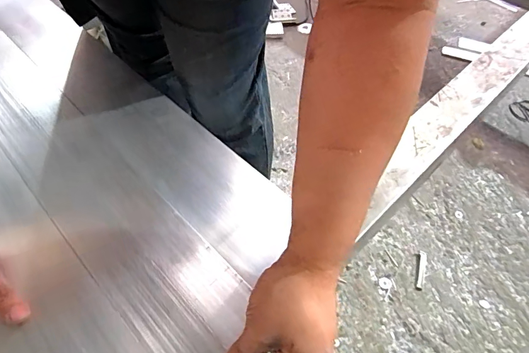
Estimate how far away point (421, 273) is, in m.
0.89
